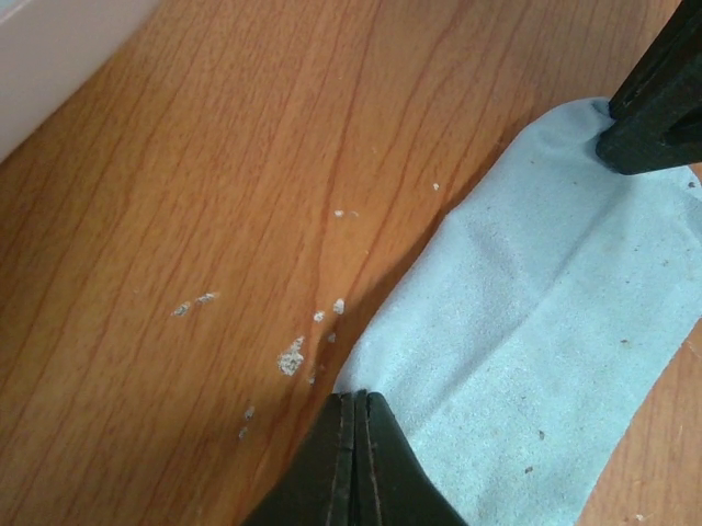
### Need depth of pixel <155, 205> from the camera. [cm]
~10.3 cm.

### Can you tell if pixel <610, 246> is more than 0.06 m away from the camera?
Yes.

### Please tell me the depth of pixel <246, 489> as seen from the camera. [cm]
~9.1 cm.

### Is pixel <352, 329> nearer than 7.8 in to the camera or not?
Yes.

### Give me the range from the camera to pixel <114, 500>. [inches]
~3.4 in.

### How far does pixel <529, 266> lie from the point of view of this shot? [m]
~0.116 m.

